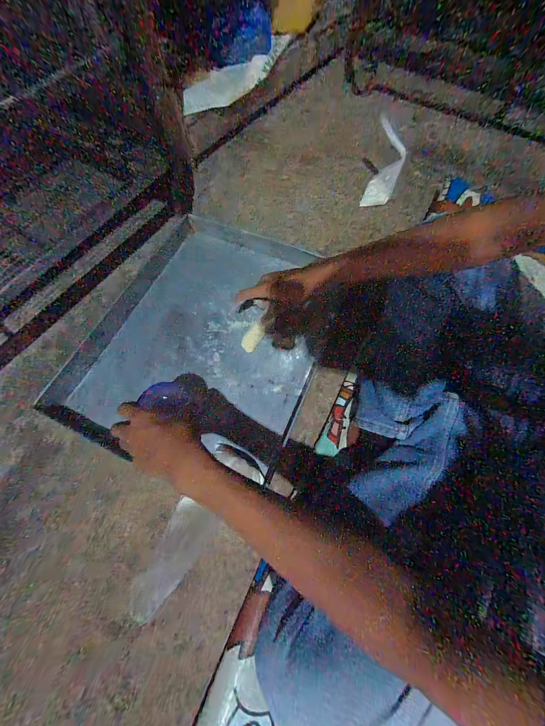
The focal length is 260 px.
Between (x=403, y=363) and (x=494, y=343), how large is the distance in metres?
0.12

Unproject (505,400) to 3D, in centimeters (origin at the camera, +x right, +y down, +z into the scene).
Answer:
(31.7, 5.2, 35.7)

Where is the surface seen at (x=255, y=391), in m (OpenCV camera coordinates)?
(-0.032, 0.055, 0.505)

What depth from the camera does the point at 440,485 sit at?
1.145 feet

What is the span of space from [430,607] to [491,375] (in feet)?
0.96

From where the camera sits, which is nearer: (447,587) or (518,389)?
(447,587)

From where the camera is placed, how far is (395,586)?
0.28m

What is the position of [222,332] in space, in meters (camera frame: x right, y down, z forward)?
(-0.105, -0.064, 0.548)

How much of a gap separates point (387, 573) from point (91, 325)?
2.014 feet

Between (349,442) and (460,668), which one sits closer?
(460,668)

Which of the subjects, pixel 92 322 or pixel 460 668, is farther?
pixel 92 322

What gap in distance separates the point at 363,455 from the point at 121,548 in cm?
39.5

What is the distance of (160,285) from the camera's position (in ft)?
1.81

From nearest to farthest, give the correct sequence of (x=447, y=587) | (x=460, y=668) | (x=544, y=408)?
(x=460, y=668) → (x=447, y=587) → (x=544, y=408)

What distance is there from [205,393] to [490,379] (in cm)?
45.4

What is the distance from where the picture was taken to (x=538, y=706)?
0.19 metres

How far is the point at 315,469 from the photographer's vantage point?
42.4cm

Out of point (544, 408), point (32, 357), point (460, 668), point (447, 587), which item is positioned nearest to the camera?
point (460, 668)

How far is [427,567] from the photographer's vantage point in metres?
0.29

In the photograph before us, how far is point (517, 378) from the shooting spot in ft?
1.16

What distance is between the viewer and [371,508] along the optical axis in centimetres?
35.8

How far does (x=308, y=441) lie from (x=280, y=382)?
12.0 cm

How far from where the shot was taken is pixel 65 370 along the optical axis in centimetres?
48.5
